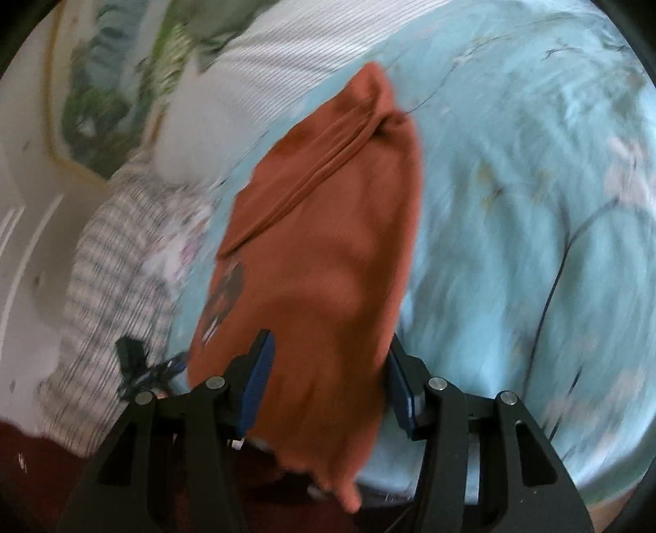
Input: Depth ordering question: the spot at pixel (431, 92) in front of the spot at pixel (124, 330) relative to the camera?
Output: Yes
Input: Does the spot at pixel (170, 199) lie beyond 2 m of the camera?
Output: No
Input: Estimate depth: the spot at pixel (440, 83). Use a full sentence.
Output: Looking through the camera, the spot at pixel (440, 83) is about 0.195 m away.
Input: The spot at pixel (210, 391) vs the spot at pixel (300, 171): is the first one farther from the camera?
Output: No
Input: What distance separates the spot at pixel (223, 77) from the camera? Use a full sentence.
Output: The spot at pixel (223, 77) has a depth from the camera of 0.481 m.
